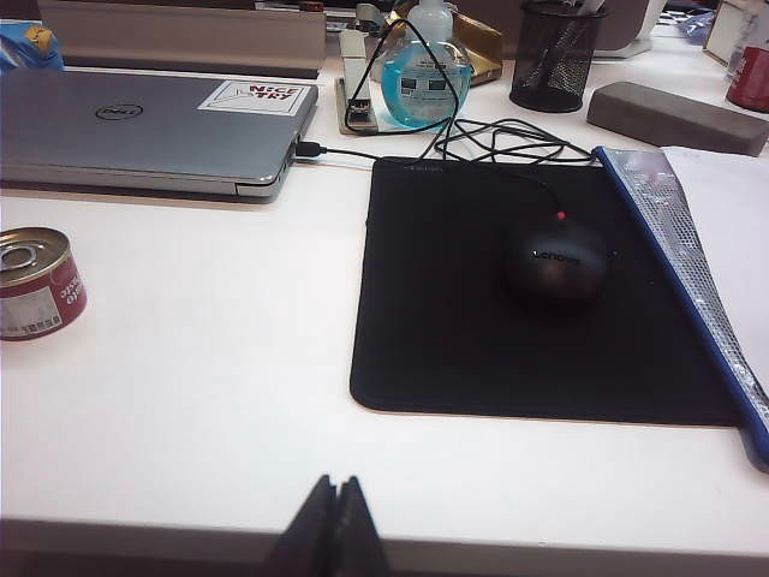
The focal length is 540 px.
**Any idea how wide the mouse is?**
Approximately 58 millimetres.

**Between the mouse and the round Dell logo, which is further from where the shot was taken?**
The round Dell logo.

